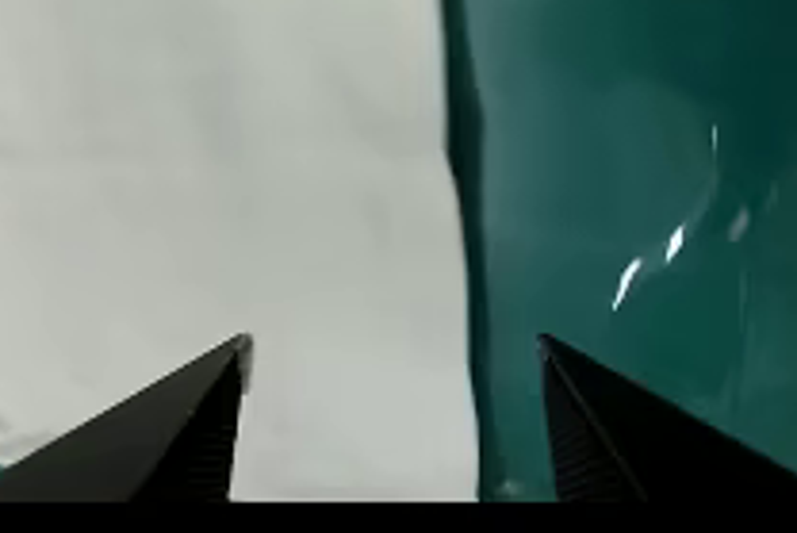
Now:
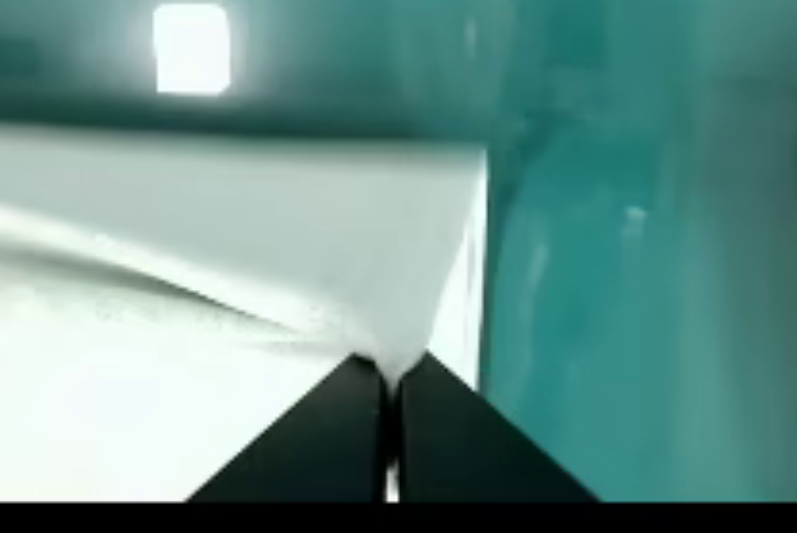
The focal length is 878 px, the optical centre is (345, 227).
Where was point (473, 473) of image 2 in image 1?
on the gripper
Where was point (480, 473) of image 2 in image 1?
on the gripper
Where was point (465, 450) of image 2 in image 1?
on the gripper
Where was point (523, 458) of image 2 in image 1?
on the gripper
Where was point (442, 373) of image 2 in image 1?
on the gripper
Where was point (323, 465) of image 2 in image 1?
on the gripper
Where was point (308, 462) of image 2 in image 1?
on the gripper
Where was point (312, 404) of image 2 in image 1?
on the gripper
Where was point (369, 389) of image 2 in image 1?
on the gripper
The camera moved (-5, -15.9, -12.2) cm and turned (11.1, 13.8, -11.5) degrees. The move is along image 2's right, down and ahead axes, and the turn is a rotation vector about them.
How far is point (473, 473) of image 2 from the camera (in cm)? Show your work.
Match in image 1: it moves with the camera, so can't triangulate
Depth ≈ 11.2 cm
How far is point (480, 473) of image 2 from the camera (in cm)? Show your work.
Match in image 1: it moves with the camera, so can't triangulate
Depth ≈ 11.1 cm
